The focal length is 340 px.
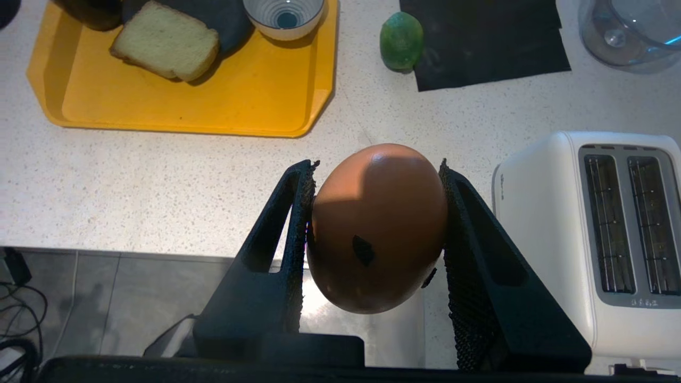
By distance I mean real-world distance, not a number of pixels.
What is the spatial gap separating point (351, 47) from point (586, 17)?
365mm

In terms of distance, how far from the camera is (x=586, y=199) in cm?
30.2

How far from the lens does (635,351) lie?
11.05 inches

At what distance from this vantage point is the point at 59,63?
483 millimetres

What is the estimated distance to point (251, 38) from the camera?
0.516 metres

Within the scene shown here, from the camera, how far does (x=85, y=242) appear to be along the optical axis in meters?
0.441

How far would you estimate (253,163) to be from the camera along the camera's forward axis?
18.54 inches

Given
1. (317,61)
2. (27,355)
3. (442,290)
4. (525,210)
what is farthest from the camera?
(27,355)

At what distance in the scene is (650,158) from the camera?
1.031 ft

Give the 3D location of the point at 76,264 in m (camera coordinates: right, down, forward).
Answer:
(-0.958, 0.258, 1.215)

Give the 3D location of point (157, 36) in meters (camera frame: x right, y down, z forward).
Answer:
(-0.260, -0.220, 0.476)

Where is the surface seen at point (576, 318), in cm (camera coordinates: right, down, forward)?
(19.7, 10.6, 28.4)

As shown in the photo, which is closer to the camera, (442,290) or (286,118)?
(442,290)

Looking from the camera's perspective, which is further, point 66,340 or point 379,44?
point 66,340

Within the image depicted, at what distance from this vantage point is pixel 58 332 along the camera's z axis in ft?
3.796

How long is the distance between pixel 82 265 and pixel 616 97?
157.7 centimetres

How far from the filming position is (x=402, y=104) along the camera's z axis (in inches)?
19.52

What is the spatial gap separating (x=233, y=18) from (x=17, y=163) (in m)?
0.361

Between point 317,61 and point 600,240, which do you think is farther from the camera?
point 317,61

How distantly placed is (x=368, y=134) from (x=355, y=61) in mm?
119

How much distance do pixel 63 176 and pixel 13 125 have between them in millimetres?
111

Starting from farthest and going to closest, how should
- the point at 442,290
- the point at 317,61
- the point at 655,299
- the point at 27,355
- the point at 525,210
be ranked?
1. the point at 27,355
2. the point at 317,61
3. the point at 442,290
4. the point at 525,210
5. the point at 655,299

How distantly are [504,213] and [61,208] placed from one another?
1.879 ft
